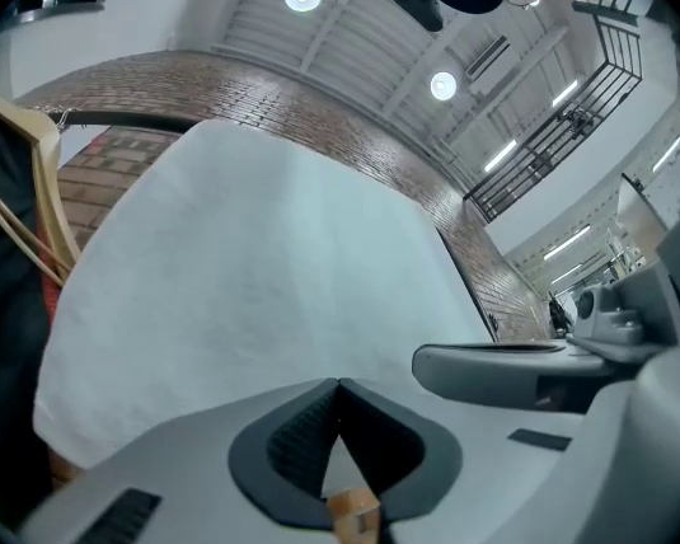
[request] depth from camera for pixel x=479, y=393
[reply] 6.8cm or so.
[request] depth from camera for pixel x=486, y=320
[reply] 28.6cm or so.
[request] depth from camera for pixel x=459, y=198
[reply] 286.3cm or so.
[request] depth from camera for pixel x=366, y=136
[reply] 167.4cm or so.
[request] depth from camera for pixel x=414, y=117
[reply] 360.1cm or so.
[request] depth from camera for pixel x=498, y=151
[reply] 405.7cm or so.
